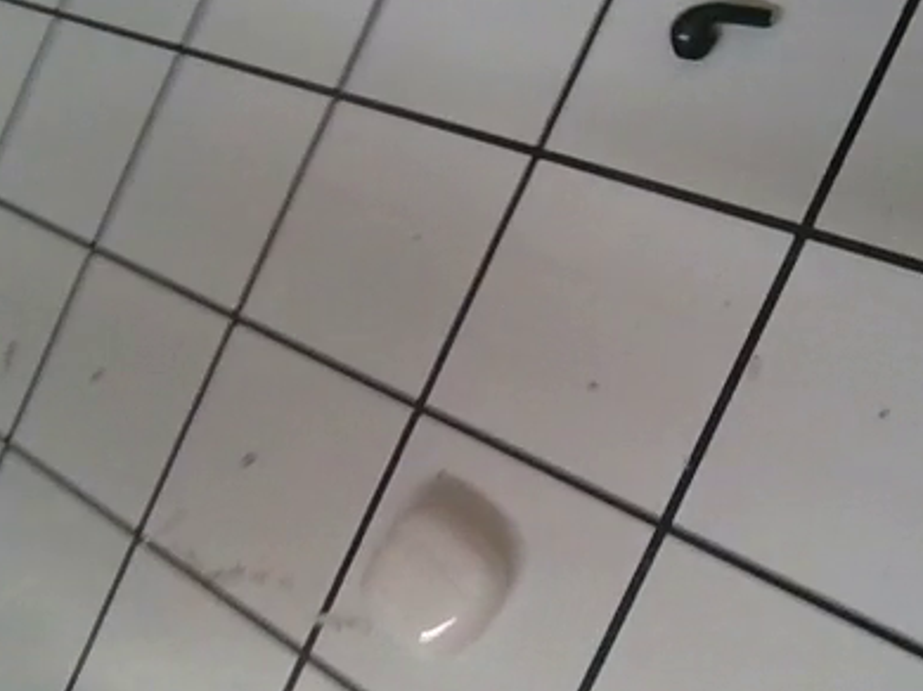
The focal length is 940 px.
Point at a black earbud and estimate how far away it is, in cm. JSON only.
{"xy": [699, 27], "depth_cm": 30.6}
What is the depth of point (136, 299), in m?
0.414
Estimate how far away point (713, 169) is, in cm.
30.2
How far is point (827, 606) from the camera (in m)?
0.265
